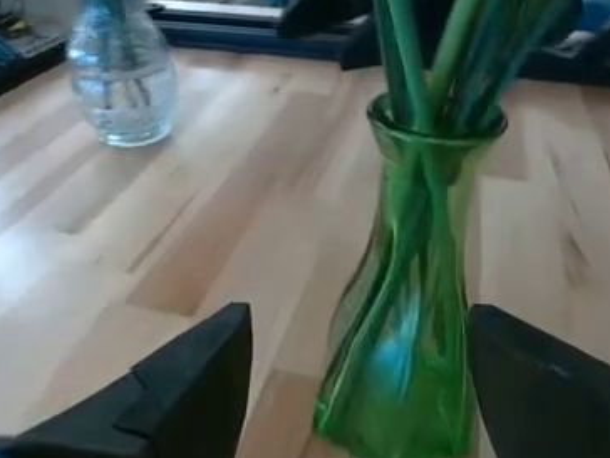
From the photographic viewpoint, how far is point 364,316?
0.18 m

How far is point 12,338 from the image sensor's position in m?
0.25

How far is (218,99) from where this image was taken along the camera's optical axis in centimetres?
47.6

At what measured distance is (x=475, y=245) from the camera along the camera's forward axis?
306 mm

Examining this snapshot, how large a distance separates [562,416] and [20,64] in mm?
546

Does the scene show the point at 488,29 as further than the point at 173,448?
Yes

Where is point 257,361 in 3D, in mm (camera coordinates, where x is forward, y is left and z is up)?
(237, 21, -58)

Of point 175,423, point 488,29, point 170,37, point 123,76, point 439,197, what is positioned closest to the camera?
point 175,423

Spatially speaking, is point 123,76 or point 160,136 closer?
point 123,76

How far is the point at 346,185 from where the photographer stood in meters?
0.36

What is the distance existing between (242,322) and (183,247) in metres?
0.22

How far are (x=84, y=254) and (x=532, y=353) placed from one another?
0.27m

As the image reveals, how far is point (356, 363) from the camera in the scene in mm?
185

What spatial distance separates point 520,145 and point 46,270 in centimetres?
33.4

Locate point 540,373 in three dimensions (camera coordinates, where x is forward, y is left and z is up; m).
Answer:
(0.078, -0.034, -0.021)

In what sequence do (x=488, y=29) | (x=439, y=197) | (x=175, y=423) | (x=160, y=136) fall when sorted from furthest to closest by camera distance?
(x=160, y=136) → (x=439, y=197) → (x=488, y=29) → (x=175, y=423)

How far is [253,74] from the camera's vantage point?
52.8 centimetres

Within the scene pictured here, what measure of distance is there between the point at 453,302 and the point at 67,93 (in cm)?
42.9

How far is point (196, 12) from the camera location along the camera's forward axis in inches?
25.38

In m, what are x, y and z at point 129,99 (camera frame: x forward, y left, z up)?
(0.373, 0.119, 0.088)

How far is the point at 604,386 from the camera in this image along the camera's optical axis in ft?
0.23

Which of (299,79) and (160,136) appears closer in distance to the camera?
(160,136)

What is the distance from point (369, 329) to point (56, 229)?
218 millimetres
